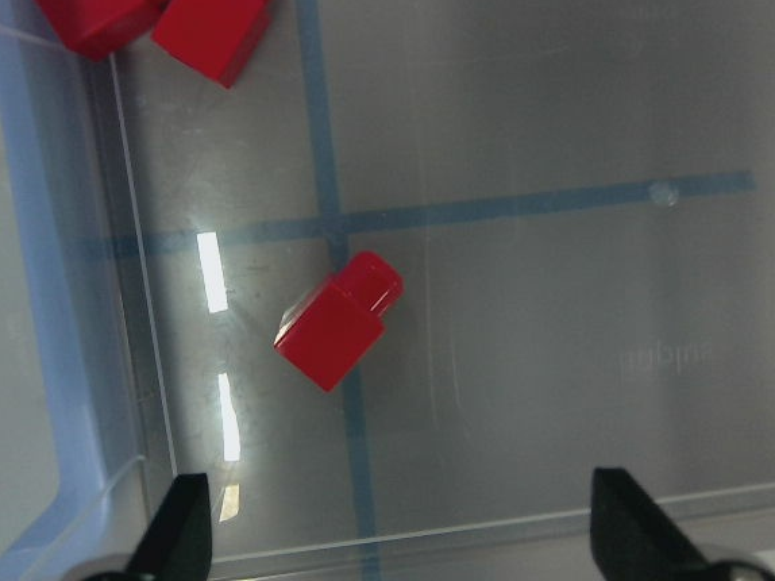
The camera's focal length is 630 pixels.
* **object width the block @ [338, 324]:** 0.034 metres
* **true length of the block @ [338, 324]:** 0.059 metres
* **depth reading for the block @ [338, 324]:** 0.259 metres
